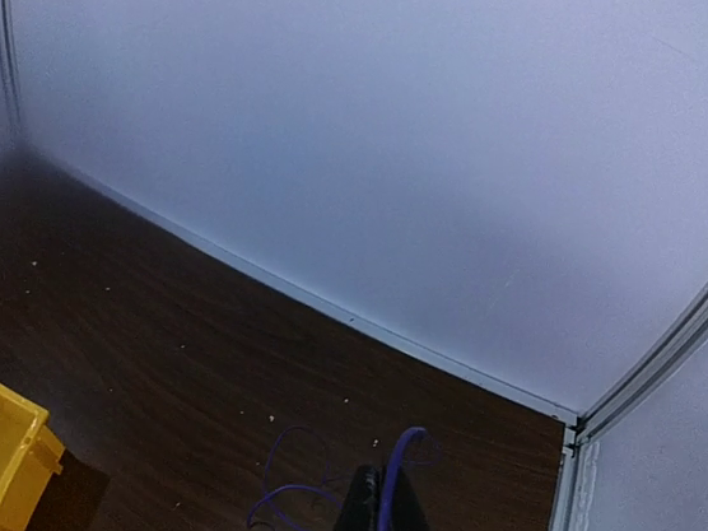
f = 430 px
Pixel (x=552, y=35) is how far from the camera? [metres] Number only. 0.297
Which is farther away in this picture, pixel (x=568, y=433) or pixel (x=157, y=442)? pixel (x=568, y=433)
Which sits in front relative to the camera, pixel (x=483, y=31) or pixel (x=655, y=405)? pixel (x=483, y=31)
What's the as-the-crow-flies distance from pixel (x=568, y=433) to pixel (x=157, y=442)? [metres] Number only. 0.482
